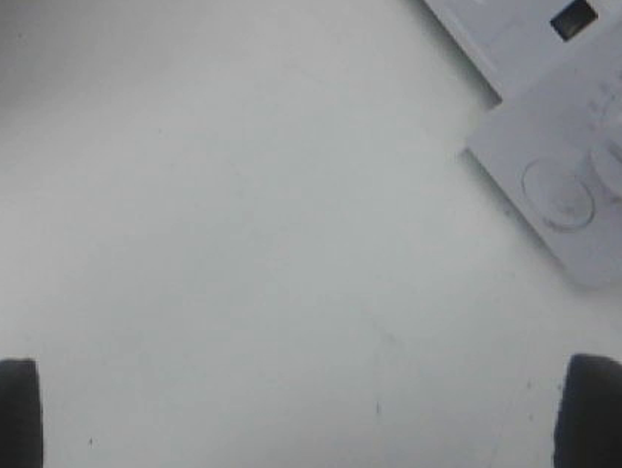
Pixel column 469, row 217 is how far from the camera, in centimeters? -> 36.8 cm
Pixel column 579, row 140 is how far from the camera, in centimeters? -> 30.4 cm
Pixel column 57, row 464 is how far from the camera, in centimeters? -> 28.7 cm
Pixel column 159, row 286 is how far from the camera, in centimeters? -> 31.7 cm
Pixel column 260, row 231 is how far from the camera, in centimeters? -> 33.7 cm
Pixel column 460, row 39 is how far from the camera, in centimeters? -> 33.9 cm
